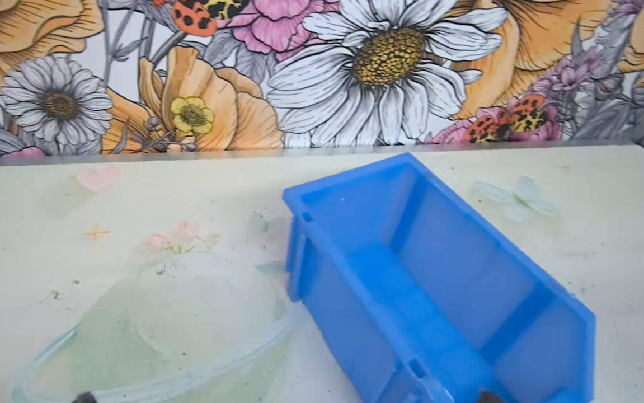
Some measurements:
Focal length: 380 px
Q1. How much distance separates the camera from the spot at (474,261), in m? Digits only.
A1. 0.355

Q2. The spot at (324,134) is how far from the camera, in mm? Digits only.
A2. 598

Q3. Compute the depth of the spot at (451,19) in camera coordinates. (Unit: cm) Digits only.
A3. 52.9

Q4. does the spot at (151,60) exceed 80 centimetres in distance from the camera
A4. No

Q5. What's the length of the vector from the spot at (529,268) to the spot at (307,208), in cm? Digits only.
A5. 18.1

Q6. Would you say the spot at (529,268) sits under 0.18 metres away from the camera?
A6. No

